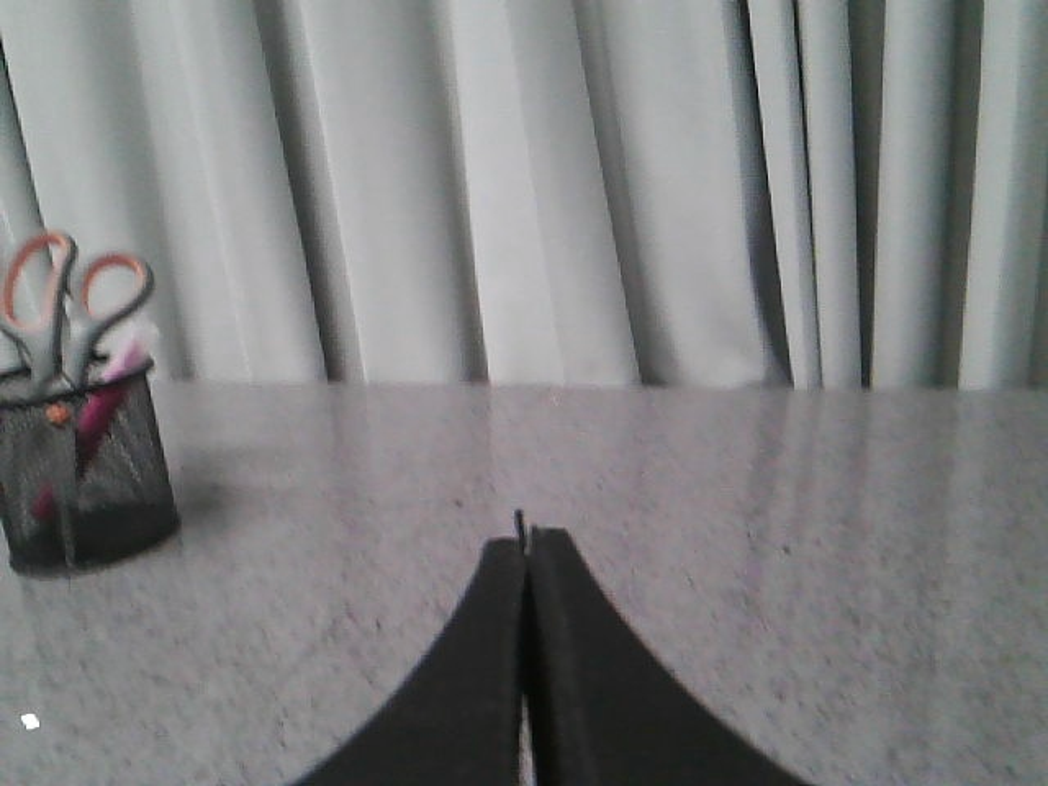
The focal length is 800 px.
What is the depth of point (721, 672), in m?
0.289
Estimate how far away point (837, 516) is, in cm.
39.9
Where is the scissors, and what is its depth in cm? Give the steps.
Pixel: (59, 367)
Edges: (8, 270), (101, 338)
Apparent size = sqrt((101 - 8)^2 + (338 - 270)^2) = 115 px
True size ≈ 6.4 cm
Depth = focal length * true size / apparent size = 800 * 6.4 / 115 = 44.5 cm
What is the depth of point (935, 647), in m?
0.293
